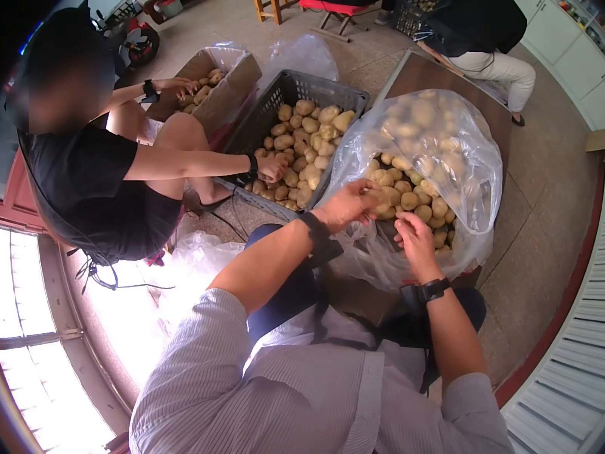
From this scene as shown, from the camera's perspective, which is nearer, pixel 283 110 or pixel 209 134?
pixel 209 134

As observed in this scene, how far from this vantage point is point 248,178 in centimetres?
68.3

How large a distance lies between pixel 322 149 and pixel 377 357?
677mm

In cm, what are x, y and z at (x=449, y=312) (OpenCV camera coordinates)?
(26.8, 15.8, 34.5)

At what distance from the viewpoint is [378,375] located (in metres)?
0.263

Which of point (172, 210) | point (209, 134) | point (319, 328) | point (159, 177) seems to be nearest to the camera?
point (319, 328)

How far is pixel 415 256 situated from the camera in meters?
0.416

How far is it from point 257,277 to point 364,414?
0.814 feet

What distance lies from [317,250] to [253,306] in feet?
0.519

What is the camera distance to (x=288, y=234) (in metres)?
0.386

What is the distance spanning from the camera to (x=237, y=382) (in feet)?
0.710

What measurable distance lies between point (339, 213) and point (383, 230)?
26.6 centimetres

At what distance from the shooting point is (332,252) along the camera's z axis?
435 millimetres

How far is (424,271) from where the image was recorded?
0.403m

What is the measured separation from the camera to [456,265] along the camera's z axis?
476 mm

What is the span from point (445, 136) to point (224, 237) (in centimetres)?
88.9

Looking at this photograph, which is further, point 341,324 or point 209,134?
point 209,134

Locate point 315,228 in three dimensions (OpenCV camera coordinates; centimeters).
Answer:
(2.3, 0.3, 42.3)

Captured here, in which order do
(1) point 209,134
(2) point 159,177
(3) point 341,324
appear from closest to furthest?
(3) point 341,324
(2) point 159,177
(1) point 209,134

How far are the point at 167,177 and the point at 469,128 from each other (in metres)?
0.823

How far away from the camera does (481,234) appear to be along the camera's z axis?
1.549 feet

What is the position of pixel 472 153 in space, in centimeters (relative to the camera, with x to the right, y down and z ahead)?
(41.2, -19.1, 44.2)

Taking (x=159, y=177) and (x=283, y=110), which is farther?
(x=283, y=110)
